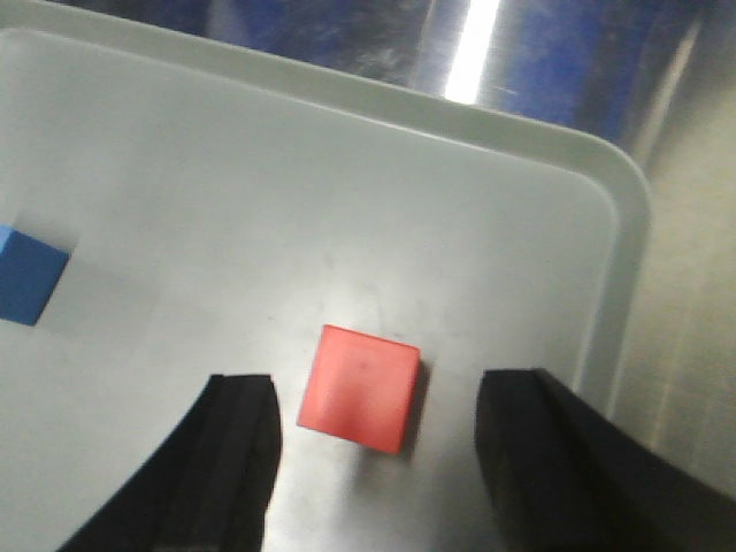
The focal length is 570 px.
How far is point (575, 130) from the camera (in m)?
0.243
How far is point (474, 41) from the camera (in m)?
0.289
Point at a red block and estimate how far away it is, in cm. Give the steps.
Location: (359, 388)
Opposite edges: (352, 442), (382, 338)
Size in pixels = sqrt((382 - 352)^2 + (442 - 338)^2) = 108 px
True size: about 3.6 cm
Depth = focal length * true size / size in pixels = 570 * 3.6 / 108 = 19.0 cm
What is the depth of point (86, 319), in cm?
25.4
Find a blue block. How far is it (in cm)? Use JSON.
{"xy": [29, 277], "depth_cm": 24.2}
